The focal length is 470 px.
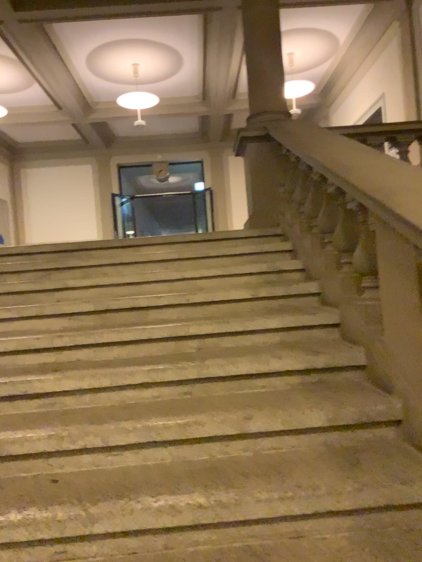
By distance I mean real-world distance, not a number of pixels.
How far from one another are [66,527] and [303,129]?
2.88 m

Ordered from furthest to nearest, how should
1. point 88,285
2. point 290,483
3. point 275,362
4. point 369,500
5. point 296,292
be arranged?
point 88,285 → point 296,292 → point 275,362 → point 290,483 → point 369,500

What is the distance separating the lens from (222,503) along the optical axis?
4.69 feet

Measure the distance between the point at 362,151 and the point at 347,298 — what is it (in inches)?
32.0

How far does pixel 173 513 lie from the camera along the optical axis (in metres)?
1.41

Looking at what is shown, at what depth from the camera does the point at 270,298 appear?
2773 millimetres

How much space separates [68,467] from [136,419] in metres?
0.29

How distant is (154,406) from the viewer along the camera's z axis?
6.20 feet

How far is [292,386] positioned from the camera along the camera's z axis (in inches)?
79.5

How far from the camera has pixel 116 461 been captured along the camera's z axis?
173 centimetres

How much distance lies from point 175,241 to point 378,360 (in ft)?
6.59

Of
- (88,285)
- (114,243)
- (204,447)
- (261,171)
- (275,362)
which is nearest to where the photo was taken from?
(204,447)

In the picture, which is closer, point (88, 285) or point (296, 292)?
point (296, 292)

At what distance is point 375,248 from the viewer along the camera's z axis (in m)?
2.06

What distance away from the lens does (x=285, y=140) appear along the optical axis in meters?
3.43

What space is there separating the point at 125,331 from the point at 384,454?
1.39m

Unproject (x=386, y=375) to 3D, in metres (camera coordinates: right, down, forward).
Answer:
(0.73, 0.42, 1.92)

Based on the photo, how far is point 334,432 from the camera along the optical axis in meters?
1.78

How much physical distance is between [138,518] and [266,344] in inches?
43.8

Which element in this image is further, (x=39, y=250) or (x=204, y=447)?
(x=39, y=250)

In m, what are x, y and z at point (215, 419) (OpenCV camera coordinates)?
(0.02, 0.55, 1.78)

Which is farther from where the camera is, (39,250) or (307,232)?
(39,250)

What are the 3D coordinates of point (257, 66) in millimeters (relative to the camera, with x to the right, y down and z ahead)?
(431, -1917, 4273)
